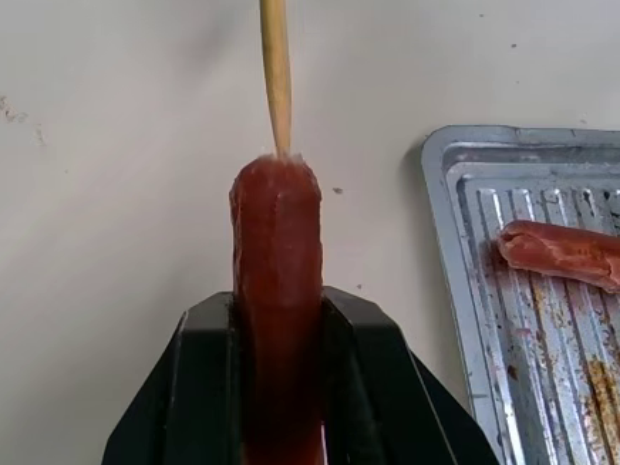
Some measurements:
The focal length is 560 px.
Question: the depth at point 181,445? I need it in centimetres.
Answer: 5.9 cm or so.

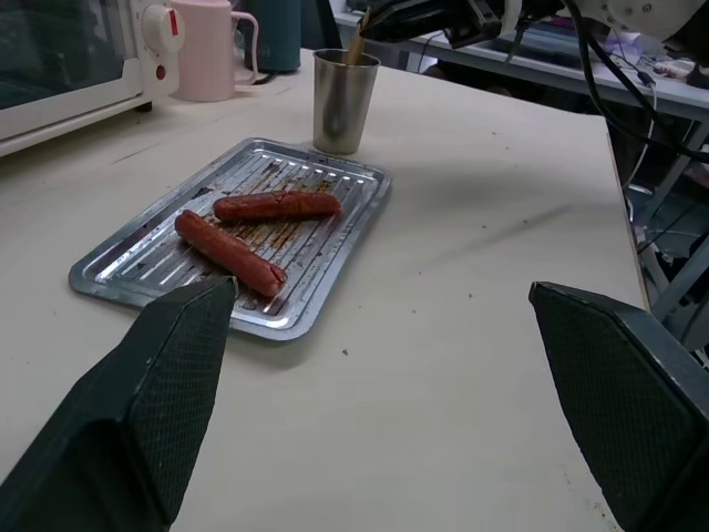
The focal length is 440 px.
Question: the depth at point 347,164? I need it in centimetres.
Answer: 38.7 cm or so.

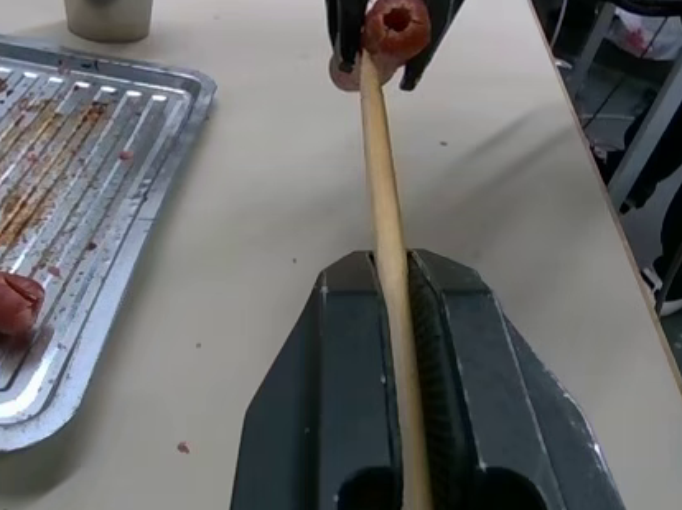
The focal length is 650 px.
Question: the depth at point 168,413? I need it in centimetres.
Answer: 18.7 cm or so.

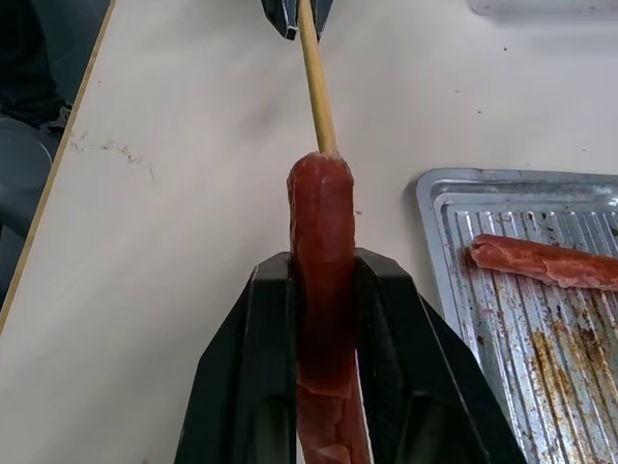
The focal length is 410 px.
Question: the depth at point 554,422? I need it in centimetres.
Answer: 18.0 cm or so.

